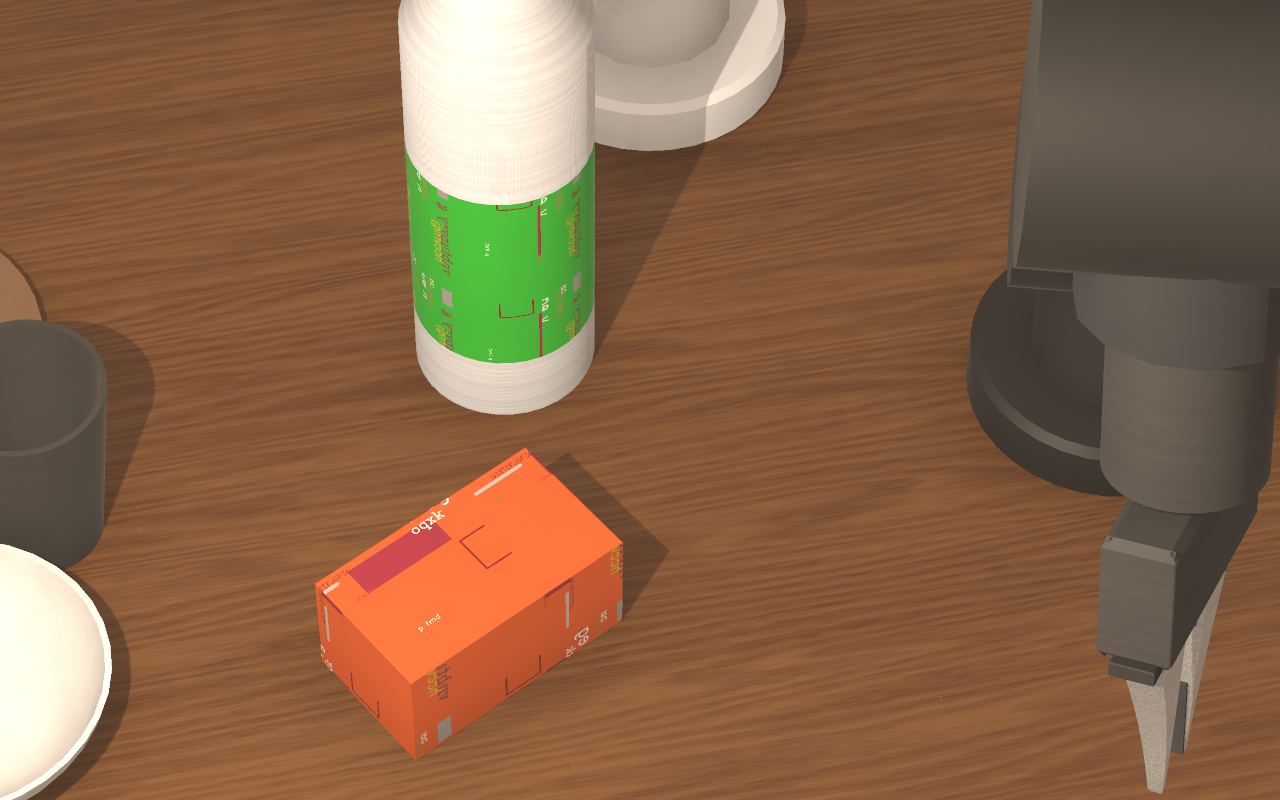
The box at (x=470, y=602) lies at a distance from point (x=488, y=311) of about 16 cm.
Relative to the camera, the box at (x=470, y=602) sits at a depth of 174 cm.
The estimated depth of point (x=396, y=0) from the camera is 205 cm.
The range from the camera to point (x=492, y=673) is 175 cm.
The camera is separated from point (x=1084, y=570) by 183 cm.
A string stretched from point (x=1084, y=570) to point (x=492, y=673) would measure 29 cm.
